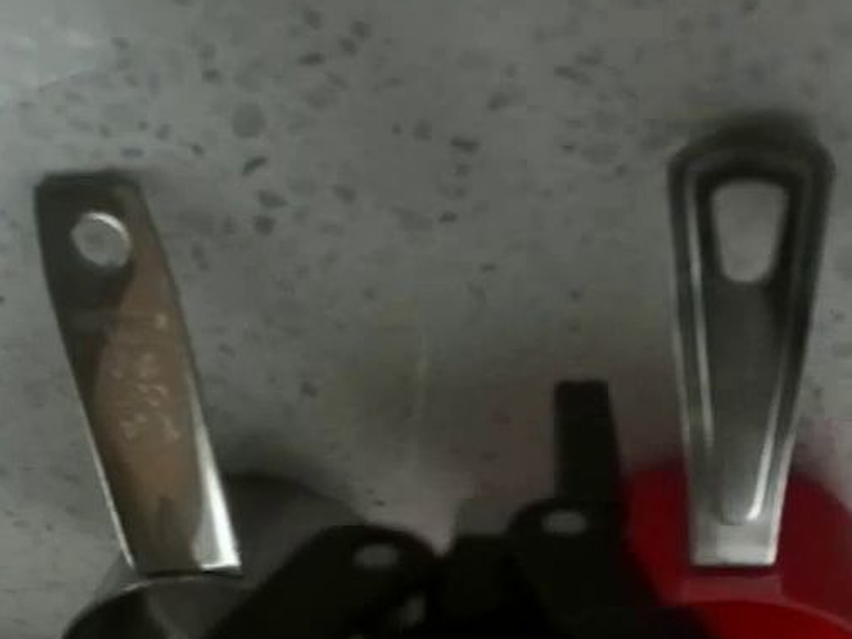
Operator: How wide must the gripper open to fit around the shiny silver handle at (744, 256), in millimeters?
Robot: 17 millimetres
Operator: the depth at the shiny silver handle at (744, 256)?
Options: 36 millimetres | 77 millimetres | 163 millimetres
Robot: 163 millimetres
